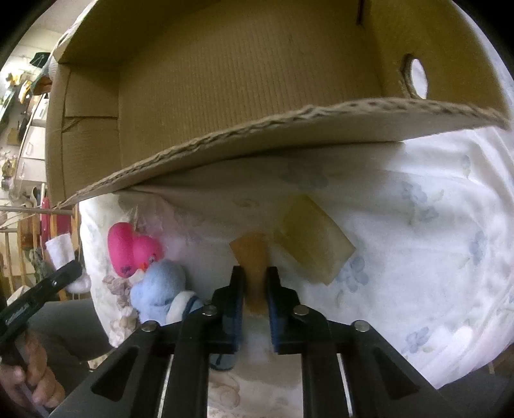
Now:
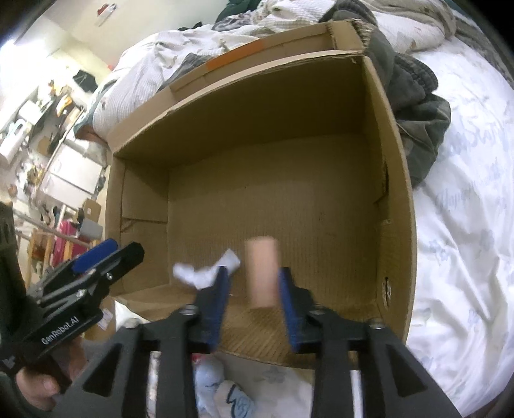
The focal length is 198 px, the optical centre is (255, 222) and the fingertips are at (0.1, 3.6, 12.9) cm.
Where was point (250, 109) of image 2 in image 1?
out of view
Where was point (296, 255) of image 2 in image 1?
[266, 84]
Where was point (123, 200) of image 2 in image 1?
[67, 100]
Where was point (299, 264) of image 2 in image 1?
[271, 93]
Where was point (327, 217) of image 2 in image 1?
[298, 37]
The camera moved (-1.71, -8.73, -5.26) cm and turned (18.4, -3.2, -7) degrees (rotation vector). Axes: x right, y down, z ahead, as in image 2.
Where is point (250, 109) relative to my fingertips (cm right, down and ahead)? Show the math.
Same point in image 1: out of view, so can't triangulate
Depth by eye ≈ 14.6 cm
Right of the camera ≈ -0.5 cm
Down from the camera ≈ -9.4 cm
From the fingertips = (right, down, depth) − fingertips = (-0.5, -9.4, 14.6) − (0.1, 3.6, 12.9) = (-0.6, -13.0, 1.7) cm
Is that point where the fingertips would close? no
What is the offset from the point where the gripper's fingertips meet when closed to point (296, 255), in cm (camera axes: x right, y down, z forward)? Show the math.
Same point in image 1: (266, 84)
Lens distortion: too large to triangulate
Depth by eye ≈ 19.0 cm
Right of the camera ≈ 4.1 cm
Down from the camera ≈ 3.2 cm
From the fingertips = (right, down, depth) − fingertips = (4.1, 3.2, 19.0) − (0.1, 3.6, 12.9) = (4.0, -0.4, 6.1) cm
Is that point where the fingertips would close? no
